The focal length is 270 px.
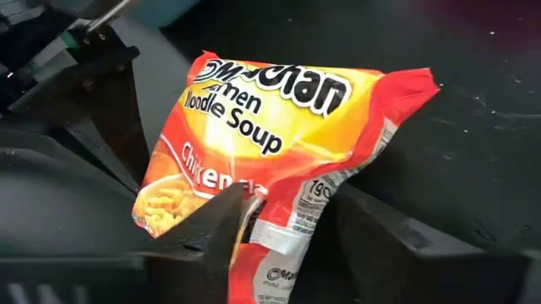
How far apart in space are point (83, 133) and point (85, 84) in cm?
2.3

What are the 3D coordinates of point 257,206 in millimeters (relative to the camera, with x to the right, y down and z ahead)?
(-4, 18, 94)

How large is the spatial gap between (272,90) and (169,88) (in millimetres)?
142

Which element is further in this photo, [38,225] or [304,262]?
[38,225]

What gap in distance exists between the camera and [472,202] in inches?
4.02

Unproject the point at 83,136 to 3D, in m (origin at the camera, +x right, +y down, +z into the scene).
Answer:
(-0.088, -0.007, 0.130)

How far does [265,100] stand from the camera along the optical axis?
10.6 cm

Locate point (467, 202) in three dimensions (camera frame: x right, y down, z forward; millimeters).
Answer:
(74, 19, 103)

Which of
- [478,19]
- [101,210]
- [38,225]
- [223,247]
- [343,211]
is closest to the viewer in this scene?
[223,247]

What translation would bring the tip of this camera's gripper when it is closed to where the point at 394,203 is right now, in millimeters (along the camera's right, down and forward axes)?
(41, 3, 6)

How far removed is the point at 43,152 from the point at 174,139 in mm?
64

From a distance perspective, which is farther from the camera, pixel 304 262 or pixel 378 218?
pixel 304 262

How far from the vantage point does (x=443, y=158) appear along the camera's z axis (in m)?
0.111

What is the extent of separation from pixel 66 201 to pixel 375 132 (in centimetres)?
26.9

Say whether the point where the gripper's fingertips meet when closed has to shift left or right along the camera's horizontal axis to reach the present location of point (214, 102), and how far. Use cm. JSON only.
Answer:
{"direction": "left", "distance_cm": 3.5}

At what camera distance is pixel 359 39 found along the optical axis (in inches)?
5.82

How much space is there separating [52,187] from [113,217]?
0.111 meters

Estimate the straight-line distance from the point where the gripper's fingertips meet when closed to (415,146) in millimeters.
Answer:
57

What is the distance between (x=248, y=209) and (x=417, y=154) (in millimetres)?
75

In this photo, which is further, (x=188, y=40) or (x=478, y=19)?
(x=188, y=40)

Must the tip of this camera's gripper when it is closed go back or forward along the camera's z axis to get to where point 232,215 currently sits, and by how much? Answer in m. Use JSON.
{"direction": "back", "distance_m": 0.026}

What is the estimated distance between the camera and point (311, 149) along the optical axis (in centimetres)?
9.1

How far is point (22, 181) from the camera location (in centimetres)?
30.0

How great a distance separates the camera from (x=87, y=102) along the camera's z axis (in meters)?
0.127

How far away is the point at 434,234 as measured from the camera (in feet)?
0.220

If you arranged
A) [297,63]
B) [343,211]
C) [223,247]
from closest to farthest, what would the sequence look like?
1. [223,247]
2. [343,211]
3. [297,63]

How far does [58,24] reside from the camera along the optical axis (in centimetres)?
11.3
